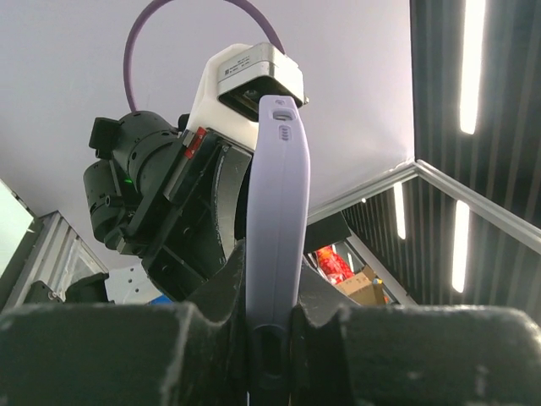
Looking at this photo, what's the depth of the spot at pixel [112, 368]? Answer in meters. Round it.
0.03 m

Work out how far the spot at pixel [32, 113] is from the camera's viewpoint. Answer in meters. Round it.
0.63 m

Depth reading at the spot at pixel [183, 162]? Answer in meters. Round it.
0.20 m

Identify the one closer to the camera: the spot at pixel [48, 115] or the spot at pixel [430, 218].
the spot at pixel [48, 115]

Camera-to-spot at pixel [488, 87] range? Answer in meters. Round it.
2.05 m

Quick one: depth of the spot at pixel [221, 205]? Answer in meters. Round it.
0.20 m

